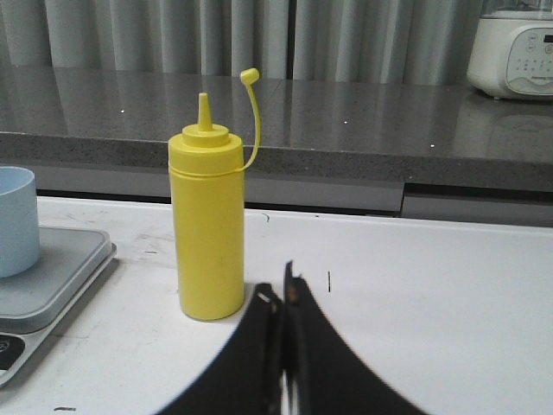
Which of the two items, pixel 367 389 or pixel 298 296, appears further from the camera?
pixel 298 296

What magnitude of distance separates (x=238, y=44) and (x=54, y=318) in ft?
3.040

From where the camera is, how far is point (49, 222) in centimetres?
56.1

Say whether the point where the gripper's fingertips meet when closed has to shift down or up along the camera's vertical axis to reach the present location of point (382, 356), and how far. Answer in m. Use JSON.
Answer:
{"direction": "down", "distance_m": 0.102}

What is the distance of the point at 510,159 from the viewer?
55.9 centimetres

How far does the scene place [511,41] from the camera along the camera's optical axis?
0.813 metres

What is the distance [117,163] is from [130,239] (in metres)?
0.133

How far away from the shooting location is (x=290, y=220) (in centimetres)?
58.8

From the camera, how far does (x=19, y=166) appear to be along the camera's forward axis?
0.624 metres

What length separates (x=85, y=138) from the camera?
23.23 inches

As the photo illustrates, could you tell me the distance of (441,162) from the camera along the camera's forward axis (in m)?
0.560

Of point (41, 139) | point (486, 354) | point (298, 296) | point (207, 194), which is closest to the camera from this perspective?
point (298, 296)

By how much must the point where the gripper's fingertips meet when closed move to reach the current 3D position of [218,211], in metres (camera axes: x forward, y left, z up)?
(0.233, 0.049, 0.020)

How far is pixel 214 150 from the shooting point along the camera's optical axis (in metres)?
0.335

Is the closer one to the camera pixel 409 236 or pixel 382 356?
pixel 382 356

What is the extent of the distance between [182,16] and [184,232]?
0.939 m

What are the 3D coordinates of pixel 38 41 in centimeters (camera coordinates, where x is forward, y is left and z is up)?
(120.4, 66.0, 43.6)

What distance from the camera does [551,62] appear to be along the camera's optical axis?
81.7 cm

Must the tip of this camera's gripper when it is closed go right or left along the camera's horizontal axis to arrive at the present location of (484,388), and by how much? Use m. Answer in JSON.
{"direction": "right", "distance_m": 0.160}

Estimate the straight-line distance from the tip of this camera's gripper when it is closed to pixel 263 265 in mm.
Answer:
369

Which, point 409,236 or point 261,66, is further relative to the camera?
point 261,66

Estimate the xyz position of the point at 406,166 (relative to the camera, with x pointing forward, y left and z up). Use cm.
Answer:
(56.7, -17.6, 4.1)

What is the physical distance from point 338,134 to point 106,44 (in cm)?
83.0

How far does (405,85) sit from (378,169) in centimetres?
61.2

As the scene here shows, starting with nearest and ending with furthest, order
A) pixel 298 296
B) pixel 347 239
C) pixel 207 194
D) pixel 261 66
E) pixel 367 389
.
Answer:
pixel 367 389, pixel 298 296, pixel 207 194, pixel 347 239, pixel 261 66

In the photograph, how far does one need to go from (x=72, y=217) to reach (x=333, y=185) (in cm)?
35.7

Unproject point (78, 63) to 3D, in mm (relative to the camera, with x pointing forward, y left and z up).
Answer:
(1190, 542, 371)
